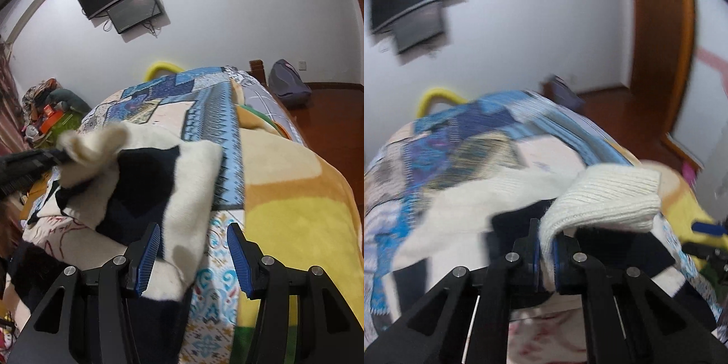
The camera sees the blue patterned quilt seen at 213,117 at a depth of two hundred sixty millimetres.
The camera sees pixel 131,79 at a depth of one thousand three hundred thirty-six millimetres.
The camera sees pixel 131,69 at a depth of one thousand two hundred fifty-eight millimetres.
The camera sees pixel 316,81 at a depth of one thousand eighty millimetres.
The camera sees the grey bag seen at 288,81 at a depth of nine hundred forty millimetres.
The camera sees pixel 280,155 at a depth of one hundred eighty-six millimetres.
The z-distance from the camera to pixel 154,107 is three hundred eighty-five millimetres.
